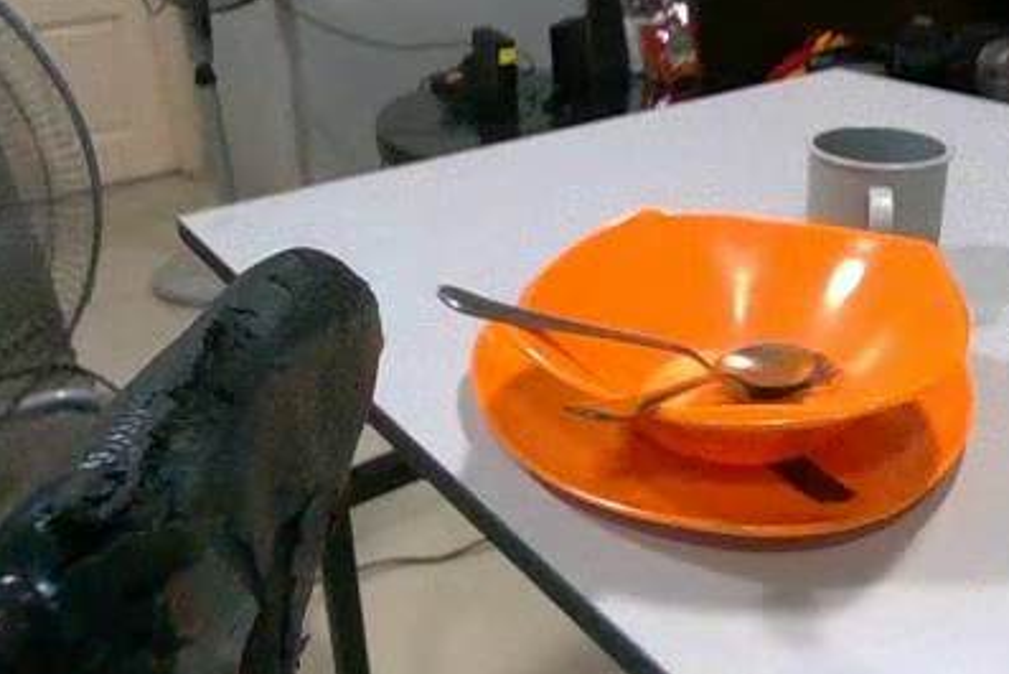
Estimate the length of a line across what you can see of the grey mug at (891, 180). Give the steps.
Actual size ≈ 7.0 cm
Opposite edges: (809, 166), (944, 189)
Size in the image = √((944 - 809)² + (189 - 166)²) = 137 px
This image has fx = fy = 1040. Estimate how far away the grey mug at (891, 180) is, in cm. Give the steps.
Depth = focal length × actual size / size in the image = 1040 × 7.0 / 137 = 53.1 cm
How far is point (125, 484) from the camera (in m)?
0.061
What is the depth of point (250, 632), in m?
0.069
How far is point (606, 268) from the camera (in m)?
0.470
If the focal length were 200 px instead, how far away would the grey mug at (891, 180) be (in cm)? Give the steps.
Depth = focal length × actual size / size in the image = 200 × 7.0 / 137 = 10.2 cm
